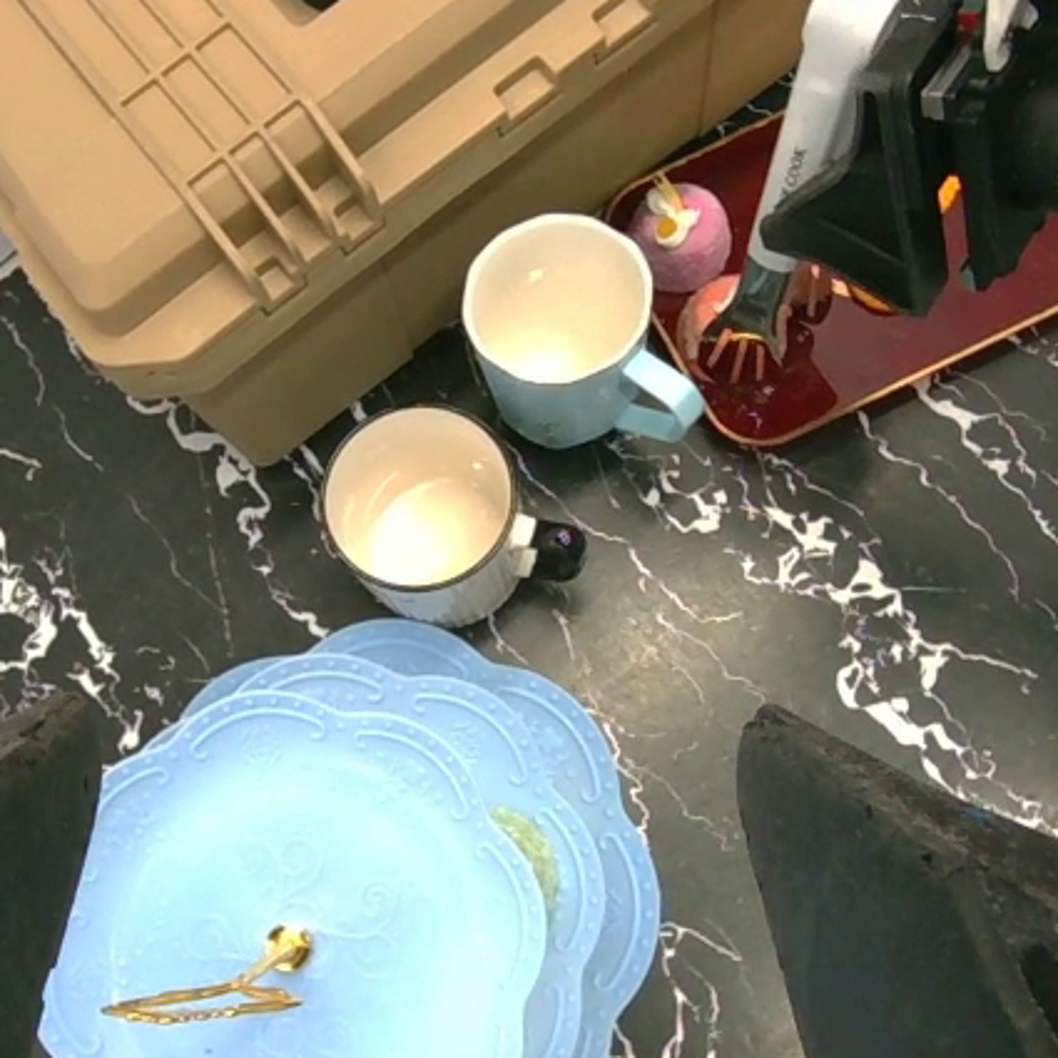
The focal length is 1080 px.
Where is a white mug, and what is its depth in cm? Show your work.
Position in the image: (439, 543)
Opposite edges: (368, 589), (509, 463)
Size in pixels = √((509 - 368)² + (589 - 463)²) = 189 px
Physical size ≈ 8.3 cm
Depth = focal length × physical size / size in pixels = 1080 × 8.3 / 189 = 47.4 cm
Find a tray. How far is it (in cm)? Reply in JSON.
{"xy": [865, 352], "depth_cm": 55.5}
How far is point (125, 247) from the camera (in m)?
0.39
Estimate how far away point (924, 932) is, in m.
0.09
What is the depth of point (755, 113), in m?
0.60
